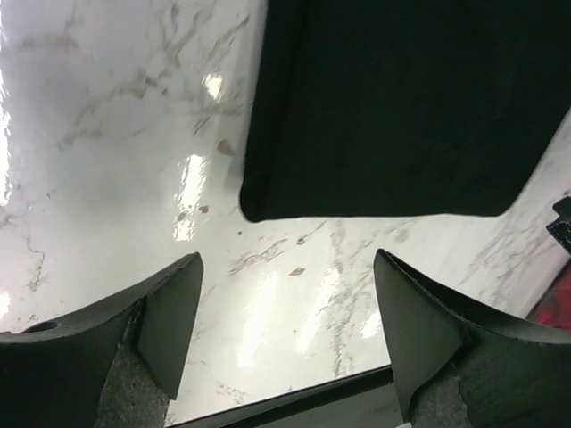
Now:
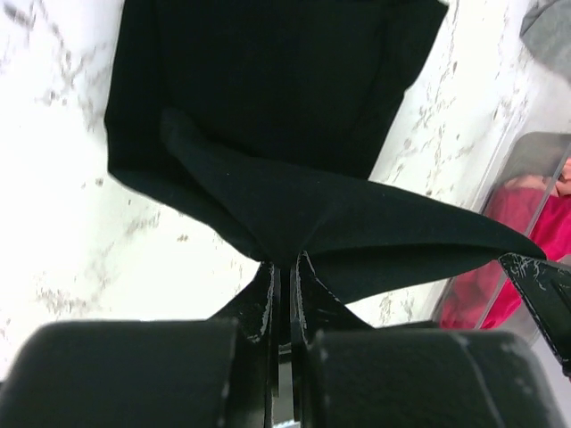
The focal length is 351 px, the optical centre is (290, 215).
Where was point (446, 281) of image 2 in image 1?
[548, 286]
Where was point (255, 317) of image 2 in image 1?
on the gripper
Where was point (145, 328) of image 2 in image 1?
on the gripper
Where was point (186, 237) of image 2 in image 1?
[299, 271]
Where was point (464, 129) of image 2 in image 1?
out of view
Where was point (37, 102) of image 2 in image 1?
[123, 94]
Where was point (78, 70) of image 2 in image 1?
[187, 37]
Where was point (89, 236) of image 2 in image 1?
hidden
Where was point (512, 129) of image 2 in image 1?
out of view
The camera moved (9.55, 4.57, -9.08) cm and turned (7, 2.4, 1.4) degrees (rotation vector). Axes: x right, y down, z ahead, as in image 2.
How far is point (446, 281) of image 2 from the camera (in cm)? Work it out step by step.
Same point in image 1: (548, 286)
Lens distortion: small
With the camera's turn undone = (548, 286) rotated by (-7, -2.4, -1.4) degrees = (536, 323)
Shift in x = 536 - 446 = 90 px
Pixels from centre = 536 - 290 = 246 px
Depth = (focal length · move right - pixels from centre · move ahead) / shift = (351 · 9.55 - 246 · (-9.08)) / 90 = (3352.05 - (-2233.68)) / 90 = 5585.73 / 90 = 62.1 cm
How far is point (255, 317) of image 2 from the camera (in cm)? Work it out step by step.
Same point in image 1: it moves with the camera, so can't triangulate
Estimated depth ≈ 7.9 cm
